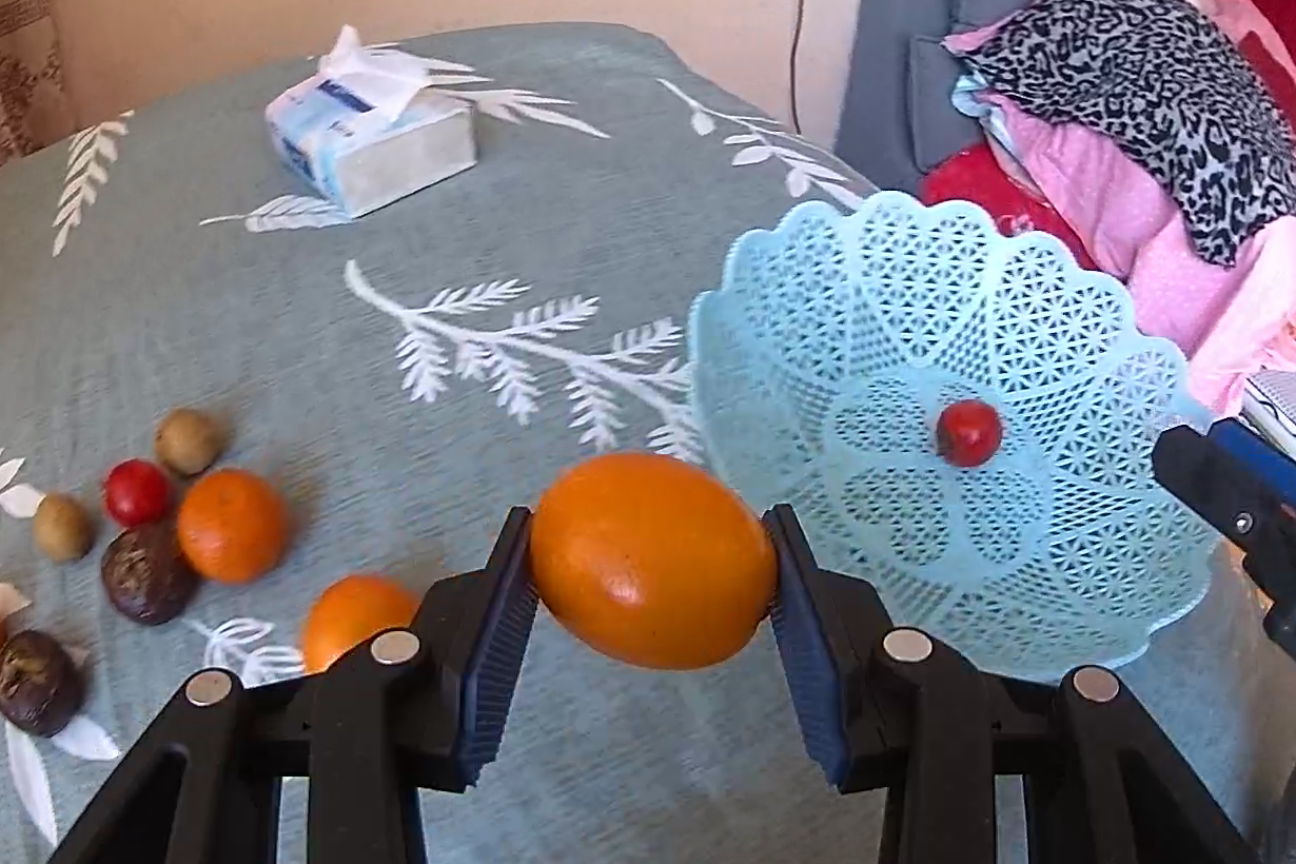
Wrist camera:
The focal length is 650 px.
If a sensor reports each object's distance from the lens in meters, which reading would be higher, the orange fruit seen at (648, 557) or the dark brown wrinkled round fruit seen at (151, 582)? the dark brown wrinkled round fruit
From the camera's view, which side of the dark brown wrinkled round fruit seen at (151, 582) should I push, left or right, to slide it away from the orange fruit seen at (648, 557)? right
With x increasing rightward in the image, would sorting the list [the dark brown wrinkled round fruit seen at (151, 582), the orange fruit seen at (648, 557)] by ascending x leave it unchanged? yes
